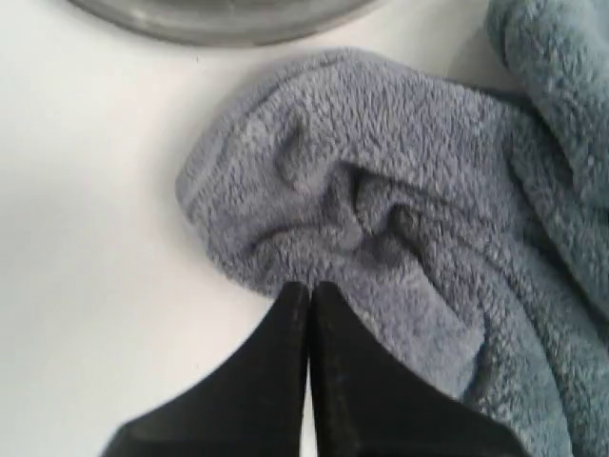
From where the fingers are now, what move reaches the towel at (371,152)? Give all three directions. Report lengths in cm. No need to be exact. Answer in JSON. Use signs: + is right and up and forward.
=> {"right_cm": 2, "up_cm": 3, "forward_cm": 6}
